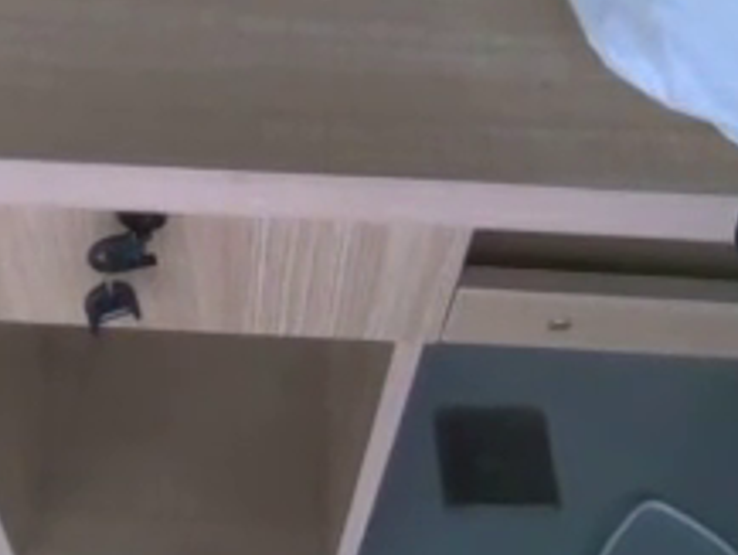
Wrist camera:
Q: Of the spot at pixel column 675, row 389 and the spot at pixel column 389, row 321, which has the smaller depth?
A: The spot at pixel column 389, row 321, I think.
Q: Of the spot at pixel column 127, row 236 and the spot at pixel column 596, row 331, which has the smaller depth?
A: The spot at pixel column 127, row 236, I think.
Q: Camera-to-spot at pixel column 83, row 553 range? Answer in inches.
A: The depth is 34.8 in.
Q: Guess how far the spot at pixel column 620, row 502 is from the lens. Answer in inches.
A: It's about 43.4 in away.
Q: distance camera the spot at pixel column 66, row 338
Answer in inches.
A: The camera is 38.4 in from the spot at pixel column 66, row 338.
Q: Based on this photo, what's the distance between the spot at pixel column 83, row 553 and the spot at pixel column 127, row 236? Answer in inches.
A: 19.9 in or so.
